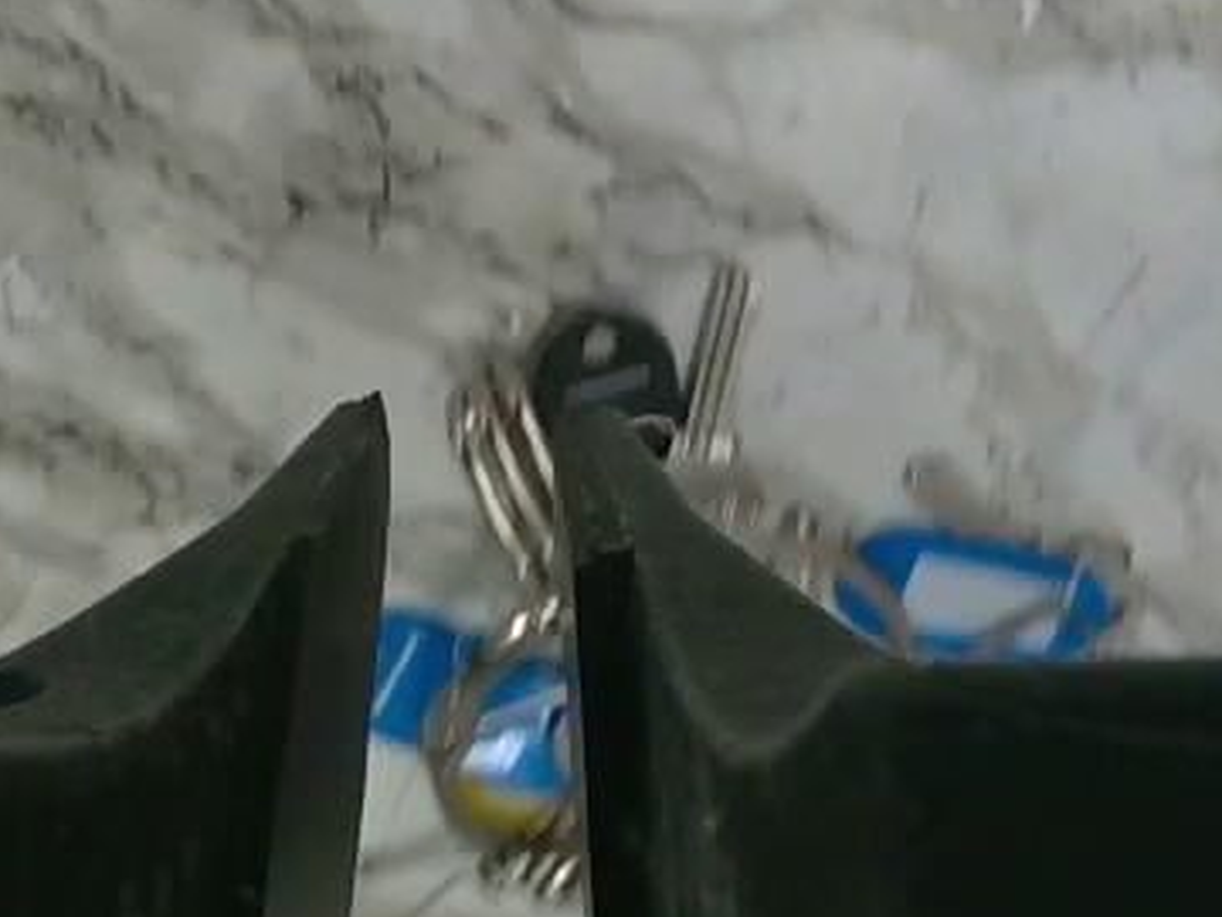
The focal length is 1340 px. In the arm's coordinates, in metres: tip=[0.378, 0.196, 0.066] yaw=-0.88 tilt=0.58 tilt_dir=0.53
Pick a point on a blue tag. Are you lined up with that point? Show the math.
Blue tag: pixel (958, 585)
Spot straight below the gripper: (444, 279)
Error right in the image ≈ 0.086 m
Error up in the image ≈ -0.059 m
Image right, in the arm's axes = (cos(yaw), sin(yaw)) = (cos(-0.88), sin(-0.88)) = (0.637, -0.771)
Image up, in the arm's axes = (-sin(yaw), cos(yaw)) = (0.771, 0.637)
Move = error right · image right + error up · image up = 0.086 · (0.637, -0.771) + (-0.059) · (0.771, 0.637) = (0.009, -0.104) m
Target = tip + move = (0.378, 0.196) + (0.009, -0.104) = (0.387, 0.092) m
Distance to move = √(0.009² + (-0.104)²) = 0.104 m
Lined up (within 0.02 m)? 0.104 ≥ 0.02, so no
